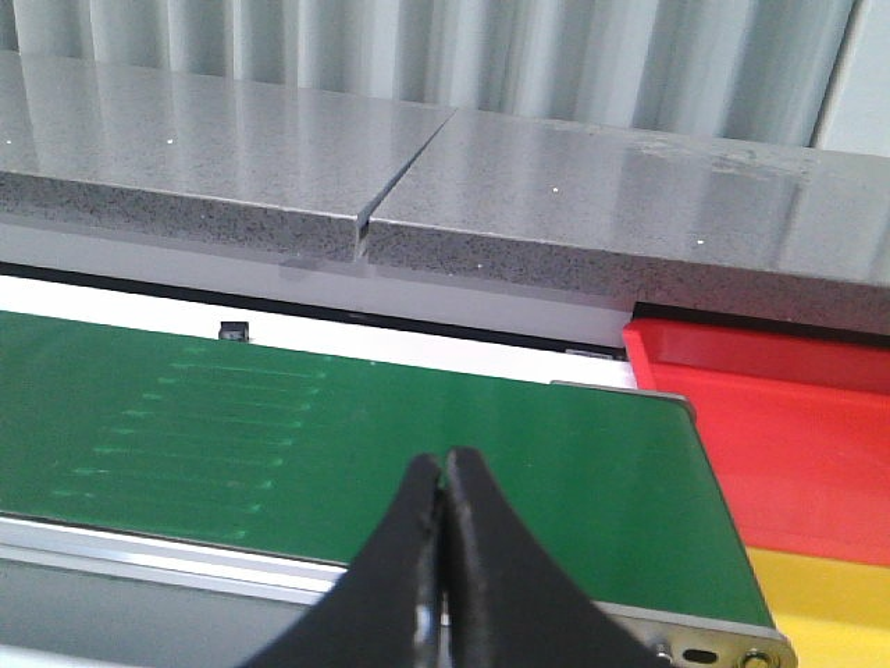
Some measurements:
Question: Where is the yellow tray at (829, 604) left-right relative to the gripper fingers, and how far?
Answer: To be in line with the yellow tray, the fingertips should slide 18 cm right.

Question: What's the image-vertical offset of the yellow tray from the gripper's line in the wrist camera?
Answer: In the tool frame, the up-or-down offset from the tool line to the yellow tray is 17 cm down.

Question: I'd like the distance from the camera to the green conveyor belt.
Answer: The green conveyor belt sits 31 cm from the camera.

Question: What lateral offset separates the green conveyor belt from the gripper's fingertips?
Answer: Compared with the fingertips, the green conveyor belt sits off to the side by 12 cm left.

Question: Tell me the along-axis distance from the gripper's tips to the yellow tray.
Answer: Counting only the direction the gripper points, the yellow tray is ahead of the jaw tips by 16 cm.

